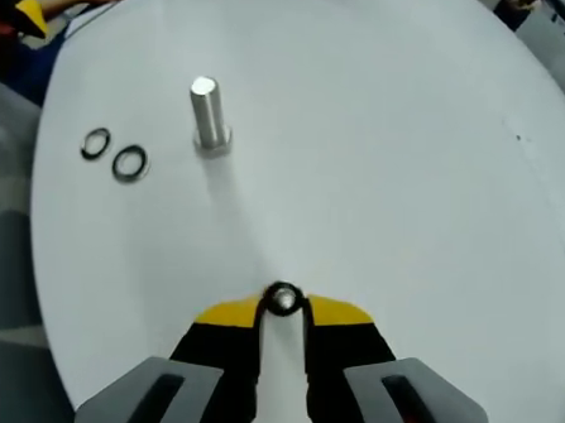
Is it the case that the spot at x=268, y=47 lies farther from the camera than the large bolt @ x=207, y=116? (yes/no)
Yes
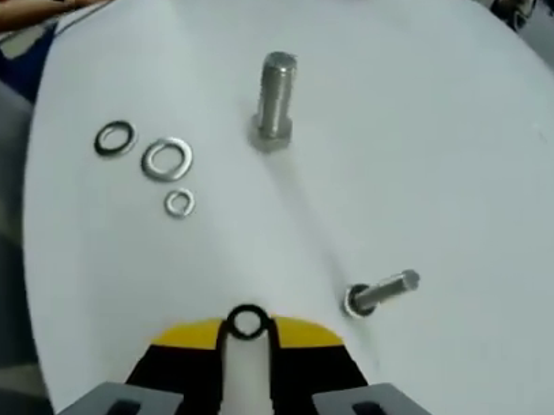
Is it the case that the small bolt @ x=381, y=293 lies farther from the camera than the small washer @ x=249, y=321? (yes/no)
No
